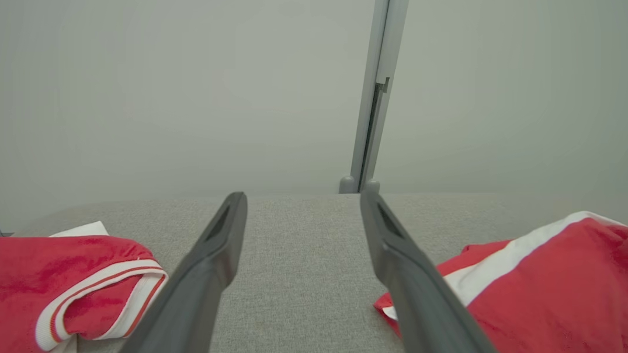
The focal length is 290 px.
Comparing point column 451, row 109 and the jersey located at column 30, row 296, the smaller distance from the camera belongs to the jersey located at column 30, row 296.
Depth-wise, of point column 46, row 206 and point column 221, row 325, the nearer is point column 221, row 325.
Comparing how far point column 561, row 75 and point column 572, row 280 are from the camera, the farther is point column 561, row 75.
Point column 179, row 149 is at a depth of 27.2 in.
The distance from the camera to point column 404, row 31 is 24.5 in.
